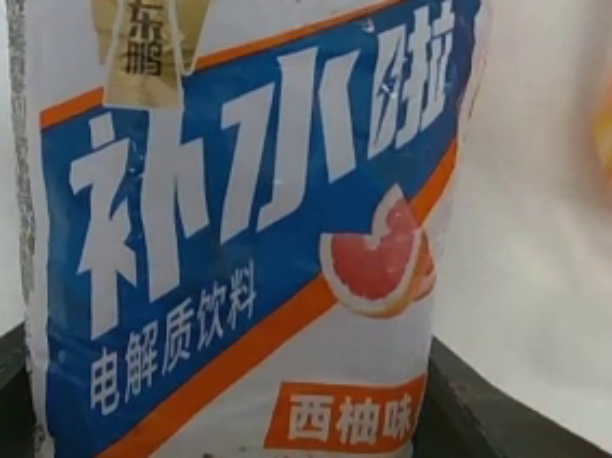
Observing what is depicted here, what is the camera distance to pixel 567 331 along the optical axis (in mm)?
201

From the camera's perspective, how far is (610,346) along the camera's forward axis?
0.20 metres

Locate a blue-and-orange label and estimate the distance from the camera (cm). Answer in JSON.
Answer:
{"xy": [243, 186], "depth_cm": 9.6}

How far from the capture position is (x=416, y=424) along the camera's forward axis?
4.39 inches

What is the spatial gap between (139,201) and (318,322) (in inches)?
1.00

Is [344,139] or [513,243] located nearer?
[344,139]

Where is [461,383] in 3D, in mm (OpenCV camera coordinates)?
(20, 20, 110)

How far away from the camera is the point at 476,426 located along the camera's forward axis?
0.10m

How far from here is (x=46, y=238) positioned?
0.324ft

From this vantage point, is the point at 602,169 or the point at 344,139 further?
the point at 602,169

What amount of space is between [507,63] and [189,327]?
0.11 meters

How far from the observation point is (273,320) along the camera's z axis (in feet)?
0.33

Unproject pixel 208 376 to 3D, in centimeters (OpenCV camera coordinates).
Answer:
(-1.2, 1.8, 10.0)

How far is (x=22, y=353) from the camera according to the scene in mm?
117

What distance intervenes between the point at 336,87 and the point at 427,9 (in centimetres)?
1.3

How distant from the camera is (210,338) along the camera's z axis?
0.10 m
